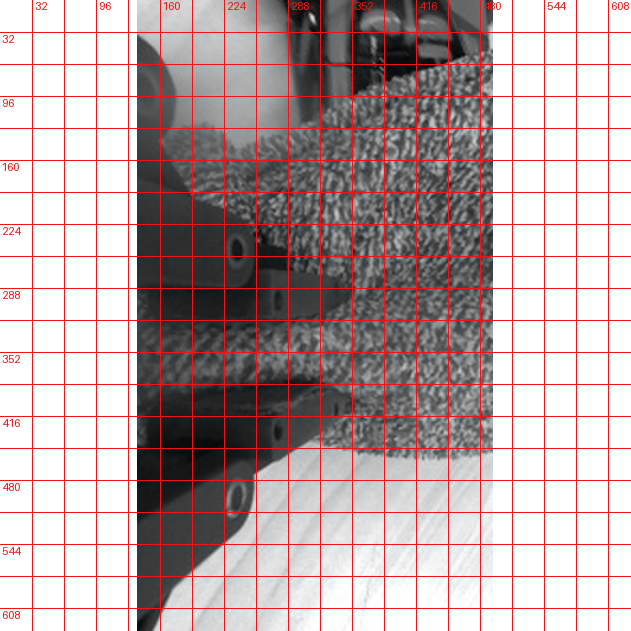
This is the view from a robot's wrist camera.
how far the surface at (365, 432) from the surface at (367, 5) 123 millimeters
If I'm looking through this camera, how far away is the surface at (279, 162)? 98 millimeters
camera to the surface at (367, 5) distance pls 136 millimeters
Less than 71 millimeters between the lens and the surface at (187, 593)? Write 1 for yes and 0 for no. 0
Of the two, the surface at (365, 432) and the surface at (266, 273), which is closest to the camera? The surface at (266, 273)
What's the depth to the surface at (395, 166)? 94 millimeters
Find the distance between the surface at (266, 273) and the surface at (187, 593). 126 millimeters
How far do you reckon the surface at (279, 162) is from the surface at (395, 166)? 24 millimeters
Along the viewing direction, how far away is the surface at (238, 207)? 94 millimeters
